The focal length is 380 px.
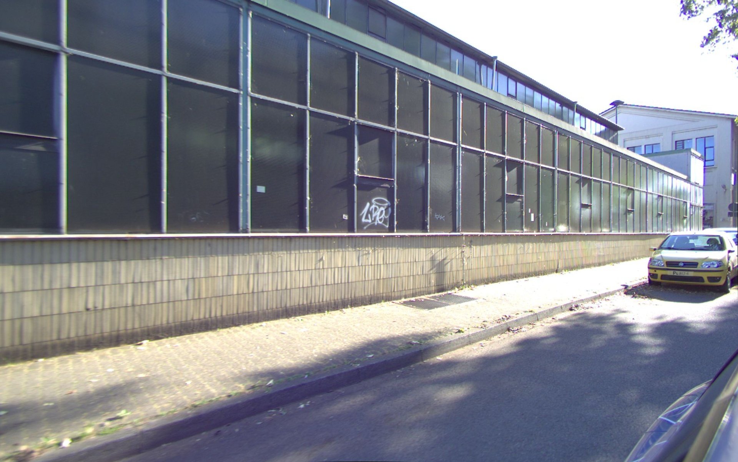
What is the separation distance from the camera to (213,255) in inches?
198

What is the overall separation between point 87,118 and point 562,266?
12183mm

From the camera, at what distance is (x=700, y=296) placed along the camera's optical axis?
27.9 ft

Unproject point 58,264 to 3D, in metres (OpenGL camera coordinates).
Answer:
(-3.21, -0.38, -4.00)

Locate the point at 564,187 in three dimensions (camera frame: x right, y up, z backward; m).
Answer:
(6.38, 1.19, -12.16)

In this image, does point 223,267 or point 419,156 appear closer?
point 223,267

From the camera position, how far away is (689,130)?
120 feet

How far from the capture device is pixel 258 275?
5.43m

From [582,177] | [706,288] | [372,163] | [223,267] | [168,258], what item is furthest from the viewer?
[582,177]

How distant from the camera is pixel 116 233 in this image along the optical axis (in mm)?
4338

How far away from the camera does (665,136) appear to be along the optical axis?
1492 inches

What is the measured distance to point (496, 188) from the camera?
9592 mm

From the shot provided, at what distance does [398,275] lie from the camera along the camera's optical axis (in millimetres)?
7212

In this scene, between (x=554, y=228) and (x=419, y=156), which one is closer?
(x=419, y=156)

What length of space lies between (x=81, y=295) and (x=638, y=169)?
2019 cm

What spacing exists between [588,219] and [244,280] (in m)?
12.5

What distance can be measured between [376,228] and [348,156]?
1365 mm

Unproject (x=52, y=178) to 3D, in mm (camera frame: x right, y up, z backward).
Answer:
(-3275, 492, -4016)

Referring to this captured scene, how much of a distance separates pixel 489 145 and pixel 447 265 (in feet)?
10.8

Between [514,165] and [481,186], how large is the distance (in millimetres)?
1676

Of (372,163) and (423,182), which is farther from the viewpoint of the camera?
(423,182)

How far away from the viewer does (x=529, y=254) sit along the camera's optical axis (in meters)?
10.5

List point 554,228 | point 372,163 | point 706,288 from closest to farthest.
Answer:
point 372,163, point 706,288, point 554,228
